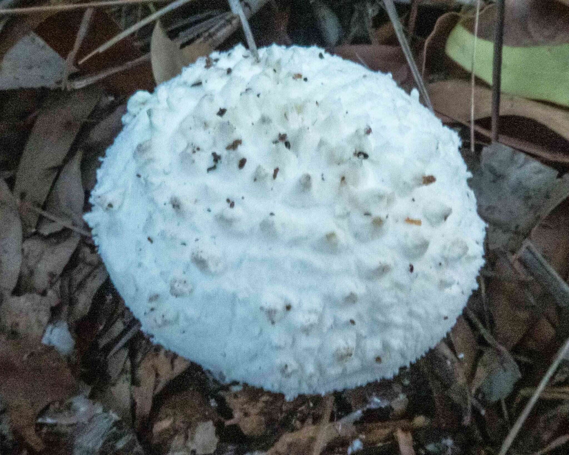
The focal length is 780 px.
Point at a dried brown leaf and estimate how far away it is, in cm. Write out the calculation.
Location: (51, 146)
Endpoints: (24, 225), (77, 90)
Span in pixels = √((77 - 24)² + (225 - 90)²) = 145 px
Real span ≈ 3.9 cm
Depth = focal length · real span / span in pixels = 780 · 3.9 / 145 = 21.0 cm
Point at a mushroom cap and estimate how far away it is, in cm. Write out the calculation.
Location: (287, 221)
Endpoints: (102, 164), (474, 275)
Span in pixels = √((474 - 102)² + (275 - 164)²) = 388 px
Real span ≈ 8.3 cm
Depth = focal length · real span / span in pixels = 780 · 8.3 / 388 = 16.7 cm
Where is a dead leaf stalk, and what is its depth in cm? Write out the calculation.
Location: (77, 45)
Endpoints: (62, 86), (90, 8)
Span in pixels = √((90 - 62)² + (86 - 8)²) = 83 px
Real span ≈ 2.2 cm
Depth = focal length · real span / span in pixels = 780 · 2.2 / 83 = 20.7 cm
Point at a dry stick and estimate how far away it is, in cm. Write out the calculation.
Location: (105, 73)
Endpoints: (67, 87), (149, 56)
Span in pixels = √((149 - 67)² + (87 - 56)²) = 88 px
Real span ≈ 2.4 cm
Depth = focal length · real span / span in pixels = 780 · 2.4 / 88 = 21.3 cm
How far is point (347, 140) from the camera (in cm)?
16.6
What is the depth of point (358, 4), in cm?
23.5
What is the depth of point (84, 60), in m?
0.208
